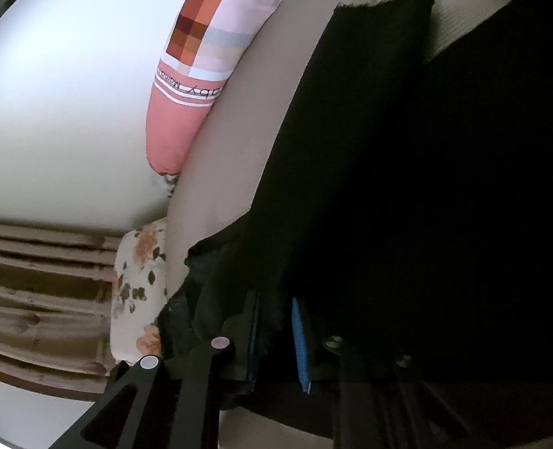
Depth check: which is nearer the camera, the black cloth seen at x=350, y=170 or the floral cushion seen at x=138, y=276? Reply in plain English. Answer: That would be the black cloth.
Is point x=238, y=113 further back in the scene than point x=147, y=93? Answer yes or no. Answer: No.
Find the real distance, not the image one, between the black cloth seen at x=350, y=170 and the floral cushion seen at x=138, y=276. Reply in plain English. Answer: Best guess: 89.6 cm.
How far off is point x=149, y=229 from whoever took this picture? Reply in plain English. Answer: Roughly 86.3 cm from the viewpoint.
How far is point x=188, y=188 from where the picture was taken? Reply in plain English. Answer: 53.7 cm.
